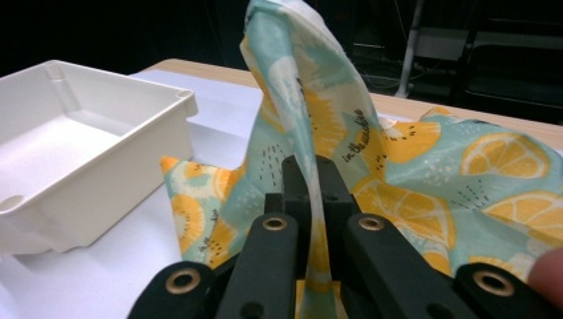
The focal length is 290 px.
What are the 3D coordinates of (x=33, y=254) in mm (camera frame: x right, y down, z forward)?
(-225, 87, 262)

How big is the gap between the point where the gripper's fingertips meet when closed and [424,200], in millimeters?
128

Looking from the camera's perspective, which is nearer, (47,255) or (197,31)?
(47,255)

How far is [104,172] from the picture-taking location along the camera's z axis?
0.810 feet

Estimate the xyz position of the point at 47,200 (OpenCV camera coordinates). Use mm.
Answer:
(-174, 30, 213)

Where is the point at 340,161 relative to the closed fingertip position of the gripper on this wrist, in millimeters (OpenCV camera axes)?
(26, -5, 57)

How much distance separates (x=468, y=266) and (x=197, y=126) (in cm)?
38.6

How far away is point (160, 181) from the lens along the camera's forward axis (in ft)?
1.029

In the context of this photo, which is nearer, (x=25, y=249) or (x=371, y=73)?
(x=25, y=249)

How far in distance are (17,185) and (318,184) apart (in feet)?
1.346

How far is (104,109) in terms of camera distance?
42.9 centimetres

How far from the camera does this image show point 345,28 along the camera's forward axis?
1611 mm

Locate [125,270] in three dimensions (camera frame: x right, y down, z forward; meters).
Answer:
(-0.132, 0.094, 0.243)

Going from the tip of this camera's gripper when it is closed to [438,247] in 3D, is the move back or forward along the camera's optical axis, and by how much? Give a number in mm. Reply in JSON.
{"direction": "forward", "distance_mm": 77}

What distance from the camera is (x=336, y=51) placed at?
4.25 inches

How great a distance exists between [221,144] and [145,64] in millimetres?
1263

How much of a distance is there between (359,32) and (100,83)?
1.947 meters

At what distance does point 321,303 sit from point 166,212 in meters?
0.242

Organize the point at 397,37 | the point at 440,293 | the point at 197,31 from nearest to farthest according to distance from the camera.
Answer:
the point at 440,293
the point at 197,31
the point at 397,37

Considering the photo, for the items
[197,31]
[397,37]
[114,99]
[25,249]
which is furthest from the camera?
[397,37]

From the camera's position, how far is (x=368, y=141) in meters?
0.164

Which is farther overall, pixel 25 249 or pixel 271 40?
pixel 25 249

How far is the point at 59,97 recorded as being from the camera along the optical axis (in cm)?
44.6

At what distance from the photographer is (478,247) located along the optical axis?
0.189m

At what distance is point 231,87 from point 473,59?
3.081 feet

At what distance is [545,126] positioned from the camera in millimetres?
372

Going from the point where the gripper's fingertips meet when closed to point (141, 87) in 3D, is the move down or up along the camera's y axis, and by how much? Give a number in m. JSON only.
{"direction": "up", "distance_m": 0.095}
